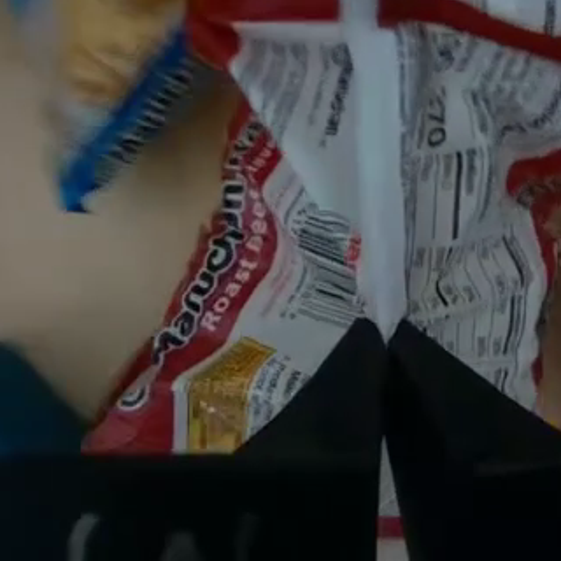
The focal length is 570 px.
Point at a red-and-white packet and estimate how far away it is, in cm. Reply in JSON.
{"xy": [435, 116], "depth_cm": 11.2}
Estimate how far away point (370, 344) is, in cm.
9.1
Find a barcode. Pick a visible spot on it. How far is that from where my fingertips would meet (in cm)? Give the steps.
Where the fingertips would meet: at (390, 349), depth ~ 11.0 cm
Barcode: at (323, 230), depth ~ 12.3 cm
Forward = object depth - fingertip depth = 12.3 - 11.0 = 1.3 cm
Right of the fingertips ~ -1.3 cm
Down from the fingertips ~ -2.3 cm
Straight-line distance = sqrt(forward**2 + right**2 + down**2) = sqrt(1.3**2 + (-1.3)**2 + (-2.3)**2) = 2.9 cm
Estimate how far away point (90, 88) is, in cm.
15.4
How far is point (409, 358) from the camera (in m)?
0.09
